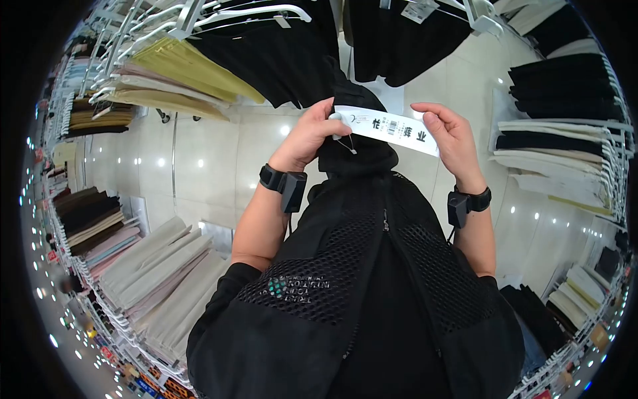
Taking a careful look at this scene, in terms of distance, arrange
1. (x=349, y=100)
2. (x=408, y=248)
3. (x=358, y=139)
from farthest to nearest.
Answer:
(x=358, y=139)
(x=349, y=100)
(x=408, y=248)

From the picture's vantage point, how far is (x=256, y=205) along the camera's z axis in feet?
1.137

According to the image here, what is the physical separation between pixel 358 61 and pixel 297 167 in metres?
0.745

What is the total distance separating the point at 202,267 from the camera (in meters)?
1.140

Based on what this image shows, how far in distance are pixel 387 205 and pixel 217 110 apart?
1.586 m

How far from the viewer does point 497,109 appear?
3.726ft

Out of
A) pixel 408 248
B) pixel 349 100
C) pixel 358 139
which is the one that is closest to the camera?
pixel 408 248

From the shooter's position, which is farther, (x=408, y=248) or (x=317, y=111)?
(x=317, y=111)

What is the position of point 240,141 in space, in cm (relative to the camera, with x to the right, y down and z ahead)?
(-72.5, -49.6, 144.1)

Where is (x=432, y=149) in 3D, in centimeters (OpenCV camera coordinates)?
(15.5, -8.5, 28.0)

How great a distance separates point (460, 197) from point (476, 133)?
4.783 ft

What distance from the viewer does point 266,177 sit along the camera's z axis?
0.326m

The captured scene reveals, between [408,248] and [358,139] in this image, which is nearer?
[408,248]

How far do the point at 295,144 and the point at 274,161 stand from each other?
5.2 centimetres

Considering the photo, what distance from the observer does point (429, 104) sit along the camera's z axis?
0.820 ft

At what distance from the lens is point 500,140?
1110 mm

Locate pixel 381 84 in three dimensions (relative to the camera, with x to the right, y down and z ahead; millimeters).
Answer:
(348, -855, 1246)

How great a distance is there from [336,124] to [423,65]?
0.722 m

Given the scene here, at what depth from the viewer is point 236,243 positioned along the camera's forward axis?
361mm

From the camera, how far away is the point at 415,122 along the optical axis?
10.89 inches

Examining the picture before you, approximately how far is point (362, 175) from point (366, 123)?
0.105 m

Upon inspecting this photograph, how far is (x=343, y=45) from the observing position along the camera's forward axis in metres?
0.905
